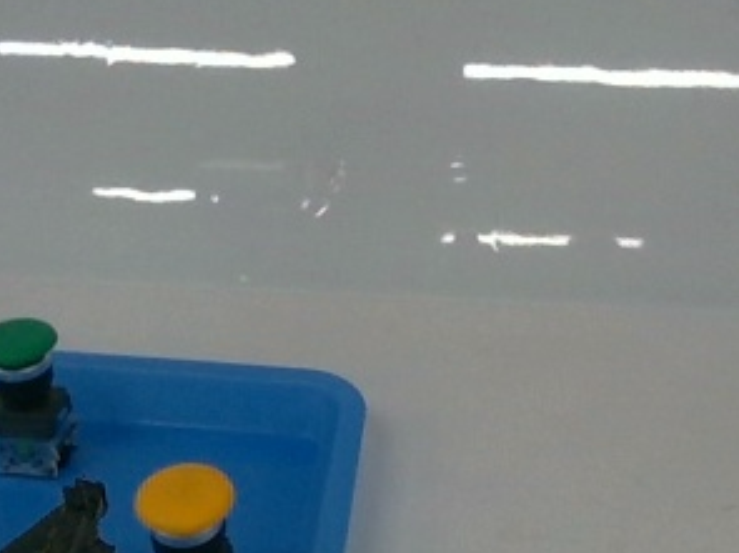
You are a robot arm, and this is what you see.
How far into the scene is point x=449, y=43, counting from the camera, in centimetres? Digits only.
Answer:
69.2
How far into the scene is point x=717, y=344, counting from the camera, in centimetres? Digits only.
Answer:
65.1
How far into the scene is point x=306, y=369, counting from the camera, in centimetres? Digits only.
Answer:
55.2
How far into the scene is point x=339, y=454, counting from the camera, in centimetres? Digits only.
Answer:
49.3
